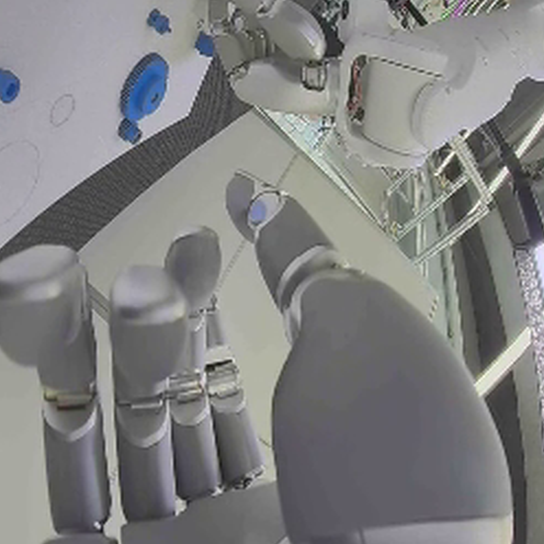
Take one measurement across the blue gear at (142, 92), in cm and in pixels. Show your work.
True span: about 5.7 cm
Endpoints: (132, 119), (157, 56)
Span in the image = sqrt((157 - 132)^2 + (119 - 56)^2) = 68 px
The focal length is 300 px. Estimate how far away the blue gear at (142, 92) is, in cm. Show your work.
Depth = focal length * true span / span in the image = 300 * 5.7 / 68 = 25.1 cm
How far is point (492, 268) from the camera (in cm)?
252.6
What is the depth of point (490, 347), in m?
2.215
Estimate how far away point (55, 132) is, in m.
0.190
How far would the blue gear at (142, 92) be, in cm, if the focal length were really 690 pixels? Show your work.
Depth = focal length * true span / span in the image = 690 * 5.7 / 68 = 57.8 cm
